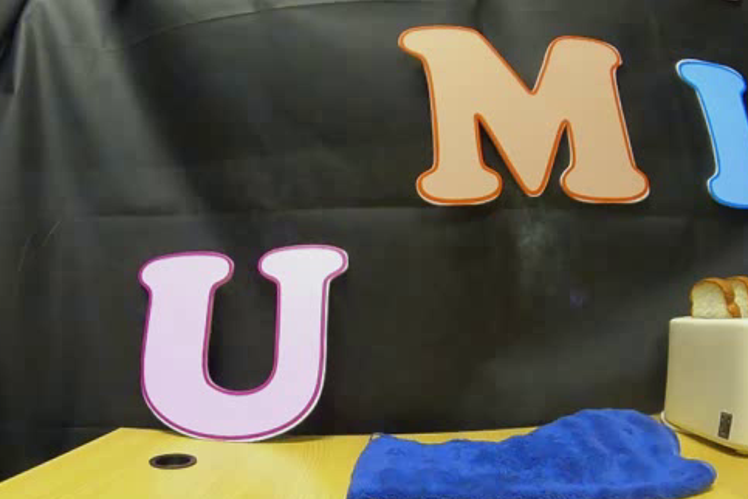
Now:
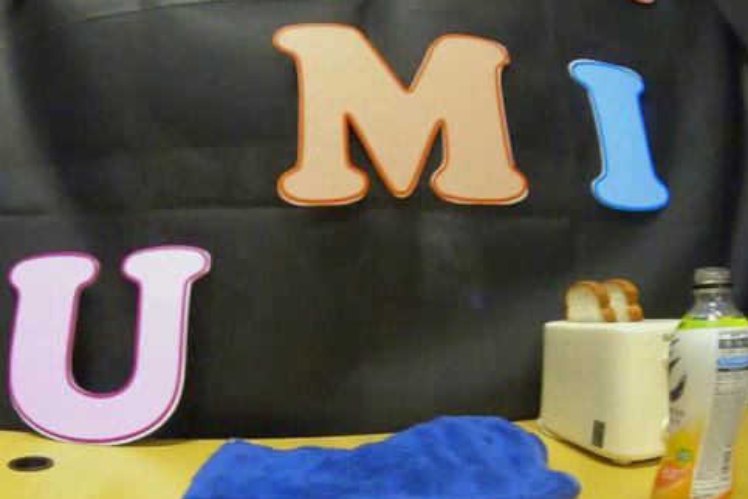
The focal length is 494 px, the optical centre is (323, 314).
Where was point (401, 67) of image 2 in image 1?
[523, 69]
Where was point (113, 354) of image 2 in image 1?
[251, 351]
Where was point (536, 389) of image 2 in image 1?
[661, 383]
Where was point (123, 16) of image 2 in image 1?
[238, 18]
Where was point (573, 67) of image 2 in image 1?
[680, 67]
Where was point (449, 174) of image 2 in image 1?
[576, 173]
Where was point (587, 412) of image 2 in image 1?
[713, 405]
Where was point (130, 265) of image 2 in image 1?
[267, 264]
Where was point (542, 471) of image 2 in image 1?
[679, 460]
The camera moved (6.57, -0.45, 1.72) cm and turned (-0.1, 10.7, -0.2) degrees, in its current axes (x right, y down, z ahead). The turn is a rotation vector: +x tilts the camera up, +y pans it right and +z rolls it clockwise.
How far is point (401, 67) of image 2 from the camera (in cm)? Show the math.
In image 1: (523, 69)
Lens distortion: too large to triangulate
Depth by eye ≈ 65.3 cm
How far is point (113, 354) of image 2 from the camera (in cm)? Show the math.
In image 1: (251, 351)
Lens distortion: too large to triangulate
Depth by eye ≈ 69.2 cm
